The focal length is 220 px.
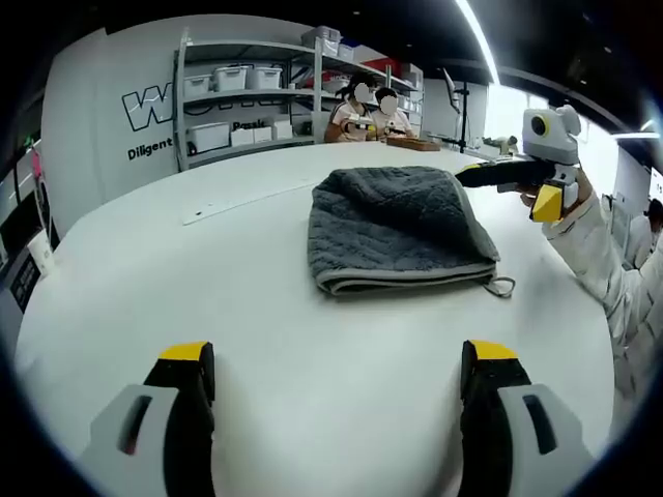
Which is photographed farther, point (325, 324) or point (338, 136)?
point (338, 136)

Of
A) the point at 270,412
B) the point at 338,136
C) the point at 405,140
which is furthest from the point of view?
the point at 338,136

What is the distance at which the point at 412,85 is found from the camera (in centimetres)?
355.9

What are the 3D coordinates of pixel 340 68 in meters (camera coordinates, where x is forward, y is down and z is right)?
(2.460, -2.692, 0.069)

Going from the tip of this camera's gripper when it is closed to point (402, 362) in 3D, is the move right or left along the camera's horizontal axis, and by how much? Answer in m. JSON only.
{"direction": "right", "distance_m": 0.044}

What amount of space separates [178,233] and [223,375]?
0.24 m

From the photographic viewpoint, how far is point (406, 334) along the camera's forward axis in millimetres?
137

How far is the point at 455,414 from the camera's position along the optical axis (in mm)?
83

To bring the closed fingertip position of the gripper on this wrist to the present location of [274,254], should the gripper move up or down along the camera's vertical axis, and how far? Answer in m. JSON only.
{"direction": "up", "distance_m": 0.045}

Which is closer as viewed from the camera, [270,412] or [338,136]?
[270,412]

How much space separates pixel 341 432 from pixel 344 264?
0.384ft

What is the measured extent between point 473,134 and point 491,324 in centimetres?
612.3

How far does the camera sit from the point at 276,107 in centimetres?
237.5

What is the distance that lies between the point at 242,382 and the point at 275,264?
11.8cm

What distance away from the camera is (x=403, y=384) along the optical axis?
10.6cm

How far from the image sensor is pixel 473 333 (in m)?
0.13

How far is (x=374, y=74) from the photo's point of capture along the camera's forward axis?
2651 millimetres

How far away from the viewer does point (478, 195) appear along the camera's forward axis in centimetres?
43.9

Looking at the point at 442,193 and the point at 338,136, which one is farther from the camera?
the point at 338,136

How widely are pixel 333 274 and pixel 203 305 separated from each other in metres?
0.11

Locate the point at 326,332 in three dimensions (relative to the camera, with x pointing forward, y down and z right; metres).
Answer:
(0.140, 0.057, -0.006)

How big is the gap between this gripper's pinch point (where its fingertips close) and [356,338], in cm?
2.3

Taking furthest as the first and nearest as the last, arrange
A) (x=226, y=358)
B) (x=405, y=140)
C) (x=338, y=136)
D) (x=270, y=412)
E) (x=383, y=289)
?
(x=338, y=136) > (x=405, y=140) > (x=383, y=289) > (x=226, y=358) > (x=270, y=412)

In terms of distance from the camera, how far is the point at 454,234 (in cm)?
18.1

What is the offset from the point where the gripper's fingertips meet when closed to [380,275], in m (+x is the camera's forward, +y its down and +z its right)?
(0.034, -0.031, 0.036)

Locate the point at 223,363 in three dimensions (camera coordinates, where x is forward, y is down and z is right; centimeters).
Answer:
(11.3, 7.3, -7.2)

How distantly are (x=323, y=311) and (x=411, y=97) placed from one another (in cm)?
538.5
